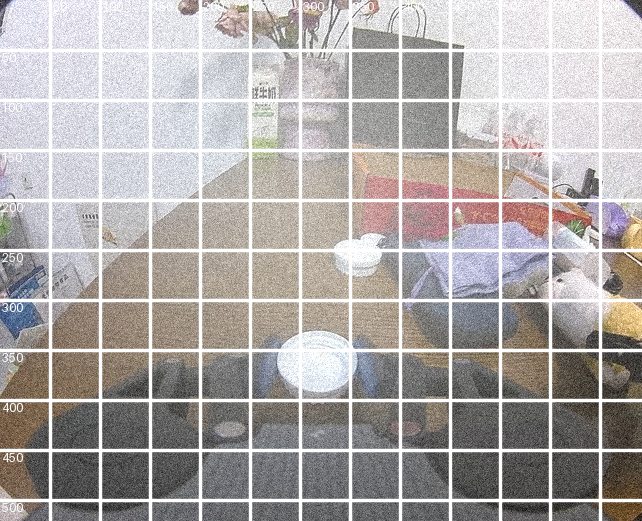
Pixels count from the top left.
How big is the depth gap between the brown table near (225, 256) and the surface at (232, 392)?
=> by 19.5 centimeters
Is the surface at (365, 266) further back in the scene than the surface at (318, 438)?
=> yes
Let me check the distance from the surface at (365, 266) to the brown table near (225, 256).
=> Just about 12.9 centimeters.
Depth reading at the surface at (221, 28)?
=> The depth is 40.7 centimeters.
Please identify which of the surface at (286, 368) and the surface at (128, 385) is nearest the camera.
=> It looks like the surface at (128, 385) is nearer.
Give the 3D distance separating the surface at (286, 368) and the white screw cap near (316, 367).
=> It's about 1.5 centimeters.
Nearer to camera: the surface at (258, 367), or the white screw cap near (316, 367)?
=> The surface at (258, 367) is closer.
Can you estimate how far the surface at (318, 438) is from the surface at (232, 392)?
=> Straight line: 3.1 centimeters.
